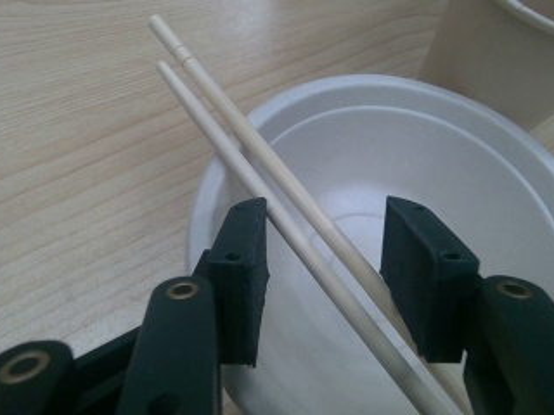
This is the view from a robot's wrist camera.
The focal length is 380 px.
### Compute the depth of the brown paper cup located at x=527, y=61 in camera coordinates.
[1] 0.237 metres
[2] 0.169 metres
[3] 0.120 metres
[3] 0.120 metres

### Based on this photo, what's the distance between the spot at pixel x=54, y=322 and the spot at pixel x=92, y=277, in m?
0.020 metres.

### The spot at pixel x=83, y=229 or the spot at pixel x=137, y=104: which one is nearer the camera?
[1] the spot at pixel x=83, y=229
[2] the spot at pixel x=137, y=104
[1] the spot at pixel x=83, y=229

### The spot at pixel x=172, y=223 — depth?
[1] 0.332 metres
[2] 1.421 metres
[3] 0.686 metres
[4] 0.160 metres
[4] 0.160 metres

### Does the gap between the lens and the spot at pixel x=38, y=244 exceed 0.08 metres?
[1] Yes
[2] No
[1] Yes

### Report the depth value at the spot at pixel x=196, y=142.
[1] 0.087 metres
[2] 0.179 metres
[2] 0.179 metres

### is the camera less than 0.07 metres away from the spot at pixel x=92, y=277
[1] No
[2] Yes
[1] No

